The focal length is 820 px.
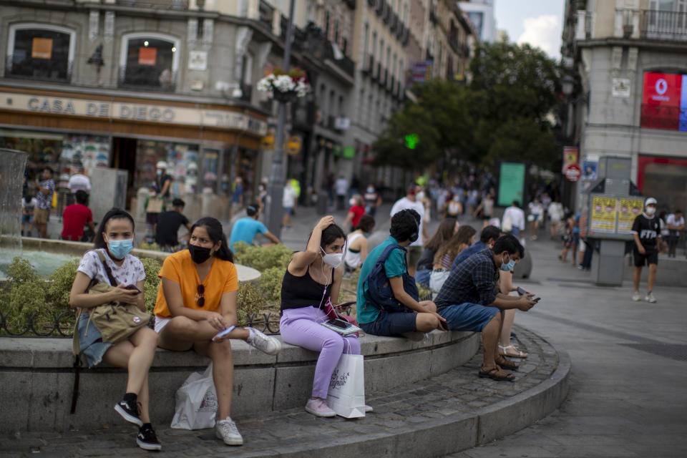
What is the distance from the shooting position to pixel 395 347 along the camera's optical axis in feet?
20.9

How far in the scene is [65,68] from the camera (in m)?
30.0

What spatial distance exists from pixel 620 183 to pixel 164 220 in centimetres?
993

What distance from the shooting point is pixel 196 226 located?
524 centimetres

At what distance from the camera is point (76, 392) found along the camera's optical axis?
4.86 m

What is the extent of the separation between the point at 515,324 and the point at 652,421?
4.19m

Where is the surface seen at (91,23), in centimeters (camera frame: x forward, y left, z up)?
(2955, 908, 741)

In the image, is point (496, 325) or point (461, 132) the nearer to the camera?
point (496, 325)

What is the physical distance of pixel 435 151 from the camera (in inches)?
1969

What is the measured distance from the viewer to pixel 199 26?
29.6 metres

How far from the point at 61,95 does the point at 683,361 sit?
25559mm

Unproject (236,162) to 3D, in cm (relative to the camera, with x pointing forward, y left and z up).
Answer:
(3189, 416, 257)

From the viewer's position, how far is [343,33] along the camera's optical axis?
4631cm

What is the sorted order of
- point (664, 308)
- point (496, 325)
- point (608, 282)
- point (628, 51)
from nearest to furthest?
1. point (496, 325)
2. point (664, 308)
3. point (608, 282)
4. point (628, 51)

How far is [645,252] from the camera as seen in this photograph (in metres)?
14.7

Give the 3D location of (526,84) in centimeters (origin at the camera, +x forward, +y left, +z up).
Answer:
(4928, -1098, 866)

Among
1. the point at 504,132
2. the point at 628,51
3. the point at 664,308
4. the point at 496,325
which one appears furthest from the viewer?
the point at 504,132

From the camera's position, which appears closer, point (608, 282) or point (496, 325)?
point (496, 325)

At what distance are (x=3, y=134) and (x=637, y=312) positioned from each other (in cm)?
2448

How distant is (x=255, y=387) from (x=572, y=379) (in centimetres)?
400

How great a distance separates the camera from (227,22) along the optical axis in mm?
29906

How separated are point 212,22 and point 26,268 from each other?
79.9ft
